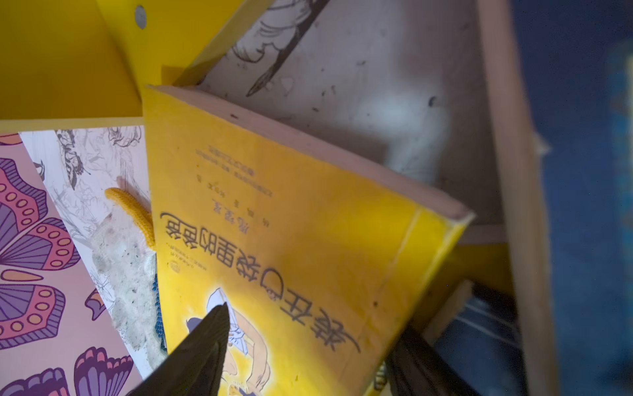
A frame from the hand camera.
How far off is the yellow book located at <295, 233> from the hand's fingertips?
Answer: 0.043m
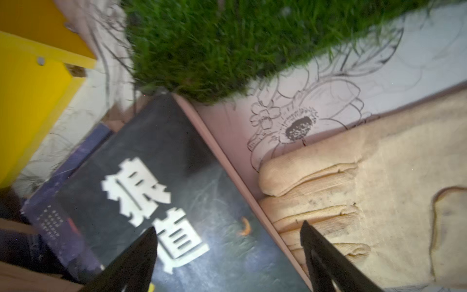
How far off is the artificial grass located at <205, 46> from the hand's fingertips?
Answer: 0.129m
